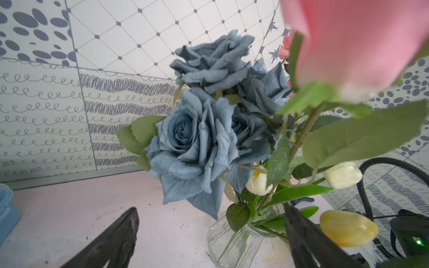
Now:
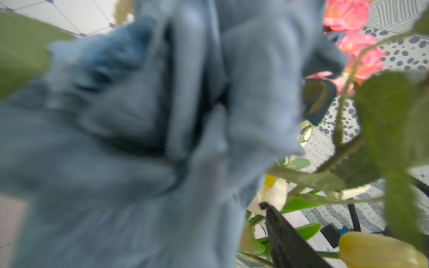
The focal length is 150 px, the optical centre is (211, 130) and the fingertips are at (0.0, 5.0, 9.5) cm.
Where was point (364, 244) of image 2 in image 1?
[333, 217]
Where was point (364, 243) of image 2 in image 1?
[333, 216]
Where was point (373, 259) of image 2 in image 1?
[337, 225]
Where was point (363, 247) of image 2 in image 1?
[333, 218]
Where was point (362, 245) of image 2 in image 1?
[332, 217]
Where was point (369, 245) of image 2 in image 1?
[336, 217]
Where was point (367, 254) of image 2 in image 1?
[334, 223]
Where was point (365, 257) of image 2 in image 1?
[333, 224]
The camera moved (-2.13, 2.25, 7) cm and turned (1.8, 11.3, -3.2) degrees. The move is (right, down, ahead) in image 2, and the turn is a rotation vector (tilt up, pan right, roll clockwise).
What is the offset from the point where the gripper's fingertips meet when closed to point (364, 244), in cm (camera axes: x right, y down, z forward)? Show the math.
In image 1: (333, 217)
Lens distortion: small
Corrected for the turn = (333, 217) rotated by (-1.8, -11.3, 3.2) degrees = (287, 218)
Parallax in x = 287 − 364 = -77 px
Pixels from centre = 287 − 211 = 76 px
Depth = (focal length × move right − pixels from centre × move ahead) ÷ parallax = (150 × (-2.13) − 76 × 7) ÷ (-77) = (-319.5 − 532) ÷ (-77) = -851.5 ÷ (-77) = 11.1 cm
Right of the camera ≈ 11.3 cm
Down from the camera ≈ 7.9 cm
Offset = (right, down, depth) − fingertips = (11.3, 7.9, 11.1) − (0.0, 5.0, 9.5) = (11.3, 2.9, 1.6) cm
Would the fingertips close on that exact spot? no
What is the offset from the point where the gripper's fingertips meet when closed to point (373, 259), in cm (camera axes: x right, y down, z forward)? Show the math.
In image 1: (337, 225)
Lens distortion: small
Corrected for the turn = (337, 225) rotated by (-1.8, -11.3, 3.2) degrees = (290, 225)
Parallax in x = 290 − 373 = -83 px
Pixels from centre = 290 − 211 = 79 px
Depth = (focal length × move right − pixels from centre × move ahead) ÷ parallax = (150 × (-2.13) − 79 × 7) ÷ (-83) = (-319.5 − 553) ÷ (-83) = -872.5 ÷ (-83) = 10.5 cm
Right of the camera ≈ 11.4 cm
Down from the camera ≈ 8.4 cm
Offset = (right, down, depth) − fingertips = (11.4, 8.4, 10.5) − (0.0, 5.0, 9.5) = (11.4, 3.4, 1.0) cm
Would the fingertips close on that exact spot? no
